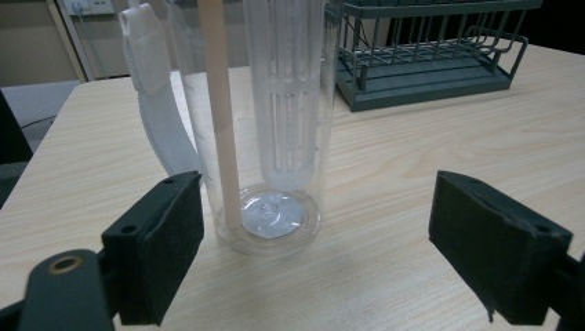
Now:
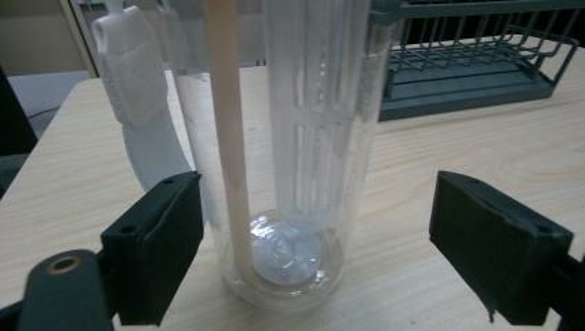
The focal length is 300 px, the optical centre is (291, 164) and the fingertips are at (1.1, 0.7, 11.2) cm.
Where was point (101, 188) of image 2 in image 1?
[107, 171]
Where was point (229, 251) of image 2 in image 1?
[222, 214]
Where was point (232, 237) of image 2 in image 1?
[224, 203]
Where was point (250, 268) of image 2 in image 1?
[240, 226]
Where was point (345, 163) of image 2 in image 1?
[313, 128]
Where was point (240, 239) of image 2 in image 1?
[231, 204]
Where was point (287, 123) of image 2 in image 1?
[265, 93]
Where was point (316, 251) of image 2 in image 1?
[296, 212]
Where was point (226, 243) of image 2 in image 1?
[220, 208]
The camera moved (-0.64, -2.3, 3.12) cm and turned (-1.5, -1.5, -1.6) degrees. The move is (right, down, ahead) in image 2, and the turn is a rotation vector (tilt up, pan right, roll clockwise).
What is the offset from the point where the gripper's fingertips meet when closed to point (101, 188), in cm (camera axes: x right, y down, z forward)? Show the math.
Match in image 1: (107, 171)
Lens distortion: small
With the camera's turn undone = (107, 171) rotated by (1.5, 1.5, 1.6) degrees = (118, 158)
Shift in y = 158 - 188 = -30 px
Pixels from centre = 158 - 164 = -6 px
Depth = (focal length · move down - pixels from centre · move ahead) / shift = (300 · (-2.3) - (-6) · 3.12) / (-30) = (-690 - (-18.72)) / (-30) = -671.28 / (-30) = 22.4 cm
Right of the camera = (x - centre x) · depth / focal length = (101 - 291) · 22.4 / 300 = -14.2 cm
Down from the camera = (y - centre y) · depth / focal length = (188 - 164) · 22.4 / 300 = 1.8 cm
From the fingertips = (right, down, depth) - fingertips = (-14.2, 1.8, 22.4) - (1.1, 0.7, 11.2) = (-15.3, 1.1, 11.2) cm
Would closing now pinch that exact spot? no
